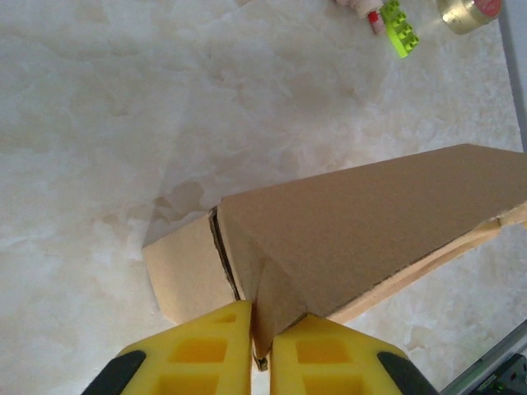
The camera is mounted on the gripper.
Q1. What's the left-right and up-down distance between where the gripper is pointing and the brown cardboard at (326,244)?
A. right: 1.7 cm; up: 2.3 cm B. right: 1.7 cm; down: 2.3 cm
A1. A

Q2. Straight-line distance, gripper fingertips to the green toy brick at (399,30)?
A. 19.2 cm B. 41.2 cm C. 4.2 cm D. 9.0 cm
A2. B

